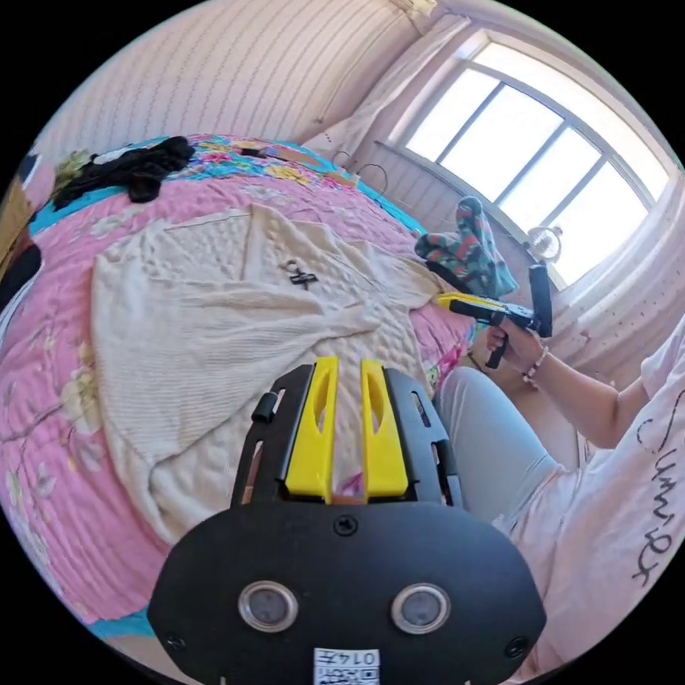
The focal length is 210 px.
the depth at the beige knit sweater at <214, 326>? Approximately 256mm
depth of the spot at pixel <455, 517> Approximately 41mm
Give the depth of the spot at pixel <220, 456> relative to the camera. Approximately 183mm
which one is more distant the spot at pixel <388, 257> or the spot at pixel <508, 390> The spot at pixel <508, 390>
